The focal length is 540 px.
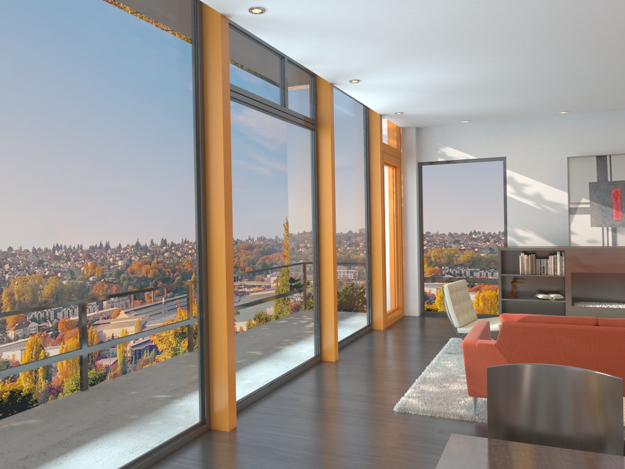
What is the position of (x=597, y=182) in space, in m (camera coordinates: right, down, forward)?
(4.14, -0.68, 7.87)

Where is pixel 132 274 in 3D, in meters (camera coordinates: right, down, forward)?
(-1.14, 0.28, 3.44)

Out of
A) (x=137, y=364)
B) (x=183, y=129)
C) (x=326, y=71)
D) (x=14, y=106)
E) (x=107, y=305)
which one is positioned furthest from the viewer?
(x=326, y=71)

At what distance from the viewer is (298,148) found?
577 cm

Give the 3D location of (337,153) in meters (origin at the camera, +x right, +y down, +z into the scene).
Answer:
(0.31, -0.96, 6.82)

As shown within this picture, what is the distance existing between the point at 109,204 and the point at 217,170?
101 centimetres

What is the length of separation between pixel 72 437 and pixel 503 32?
4.36 meters

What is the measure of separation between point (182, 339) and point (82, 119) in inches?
66.0

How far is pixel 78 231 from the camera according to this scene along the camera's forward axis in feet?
9.99

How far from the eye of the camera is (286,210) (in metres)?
5.48

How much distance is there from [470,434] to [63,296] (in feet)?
9.60

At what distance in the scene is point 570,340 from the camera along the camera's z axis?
12.6 feet

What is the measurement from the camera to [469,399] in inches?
183

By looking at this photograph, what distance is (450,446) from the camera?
2.02 meters

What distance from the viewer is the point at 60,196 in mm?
2935

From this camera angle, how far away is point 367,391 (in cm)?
500

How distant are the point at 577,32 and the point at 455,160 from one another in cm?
435

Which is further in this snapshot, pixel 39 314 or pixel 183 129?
pixel 183 129

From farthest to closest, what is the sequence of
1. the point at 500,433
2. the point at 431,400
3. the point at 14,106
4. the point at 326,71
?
the point at 326,71 → the point at 431,400 → the point at 14,106 → the point at 500,433

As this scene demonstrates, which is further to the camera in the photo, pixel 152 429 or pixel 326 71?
pixel 326 71

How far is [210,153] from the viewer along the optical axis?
162 inches

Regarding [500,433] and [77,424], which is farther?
[77,424]

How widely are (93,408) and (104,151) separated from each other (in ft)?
4.92
